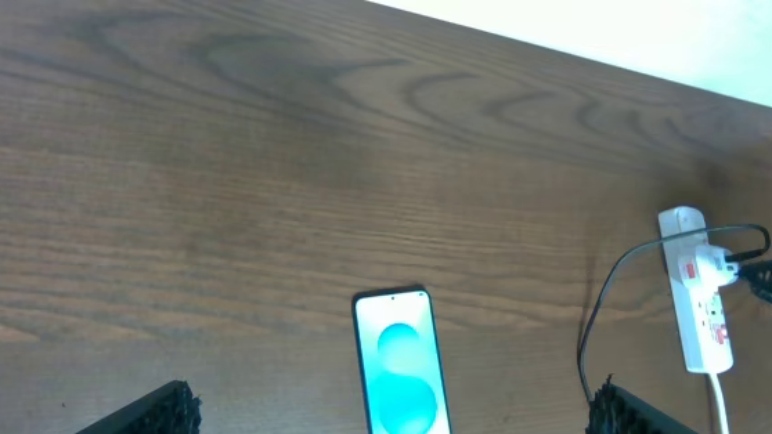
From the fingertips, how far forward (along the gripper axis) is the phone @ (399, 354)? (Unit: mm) 249 millimeters
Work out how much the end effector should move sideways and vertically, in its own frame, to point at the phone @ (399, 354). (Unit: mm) 1 millimeter right, then 189 millimeters down
